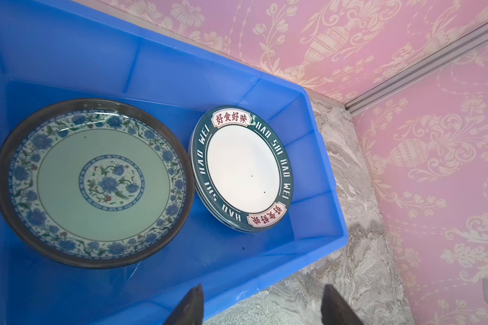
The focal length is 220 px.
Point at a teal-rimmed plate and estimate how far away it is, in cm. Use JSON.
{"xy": [238, 154], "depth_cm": 33.3}
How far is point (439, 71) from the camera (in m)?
0.607
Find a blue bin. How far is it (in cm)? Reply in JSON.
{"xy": [41, 314], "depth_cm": 17.3}
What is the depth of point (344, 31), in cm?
45.1
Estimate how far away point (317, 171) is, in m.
0.348
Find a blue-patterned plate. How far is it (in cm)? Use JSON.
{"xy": [95, 179], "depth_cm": 20.4}
